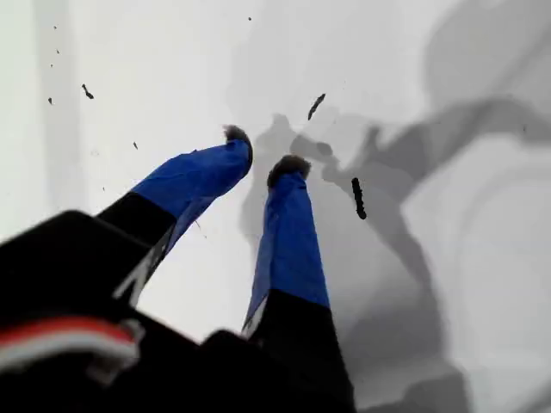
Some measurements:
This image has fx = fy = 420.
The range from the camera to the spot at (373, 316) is 17.3cm.
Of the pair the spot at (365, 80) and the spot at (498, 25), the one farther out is the spot at (365, 80).
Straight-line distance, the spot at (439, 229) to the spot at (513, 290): 3.2cm.
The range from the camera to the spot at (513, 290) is 14.7cm.
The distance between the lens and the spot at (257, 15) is 16.4cm.
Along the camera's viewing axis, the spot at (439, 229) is 15.4cm out.
